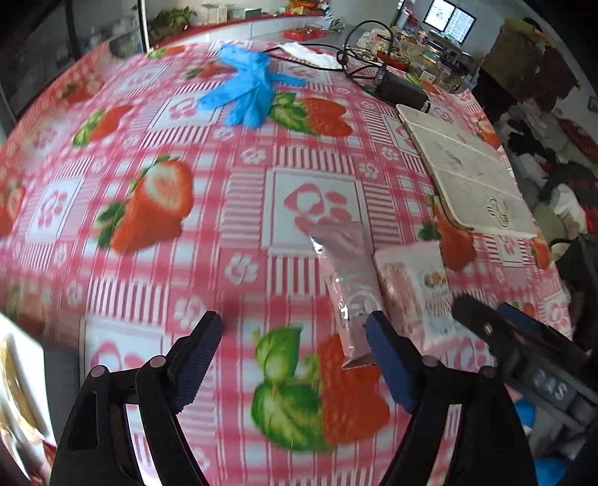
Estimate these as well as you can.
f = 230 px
Compared with the point at (424, 237), is the point at (249, 375) closer to the camera?
[1] Yes [2] No

[1] Yes

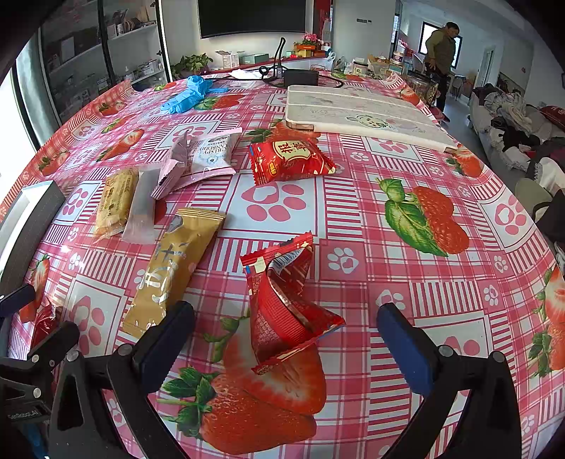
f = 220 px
Compared with the point at (335, 155), is the point at (396, 207) closer to the camera?
[1] Yes [2] No

[1] Yes

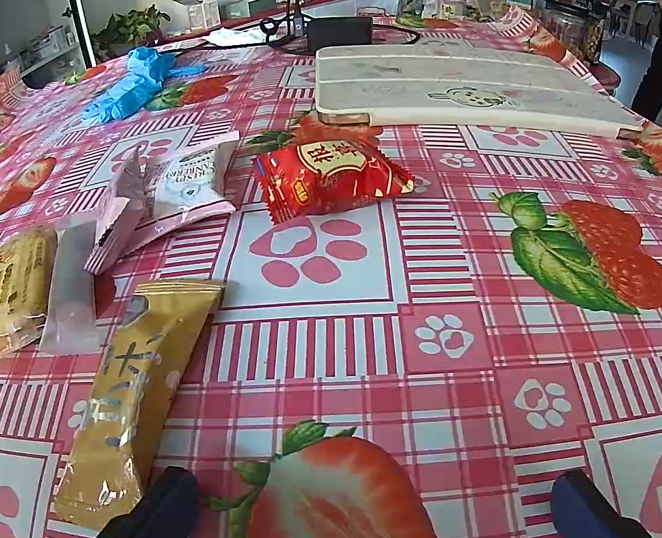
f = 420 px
Compared with the point at (401, 476), is the point at (615, 52) closer to the camera?
[1] Yes [2] No

[2] No

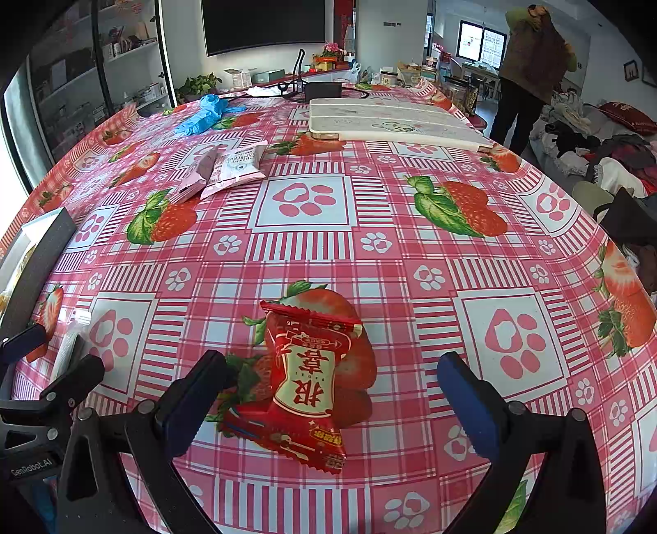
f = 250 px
Compared with the point at (327, 73), is the point at (325, 98) closer to the camera?
[1] No [2] Yes

[2] Yes

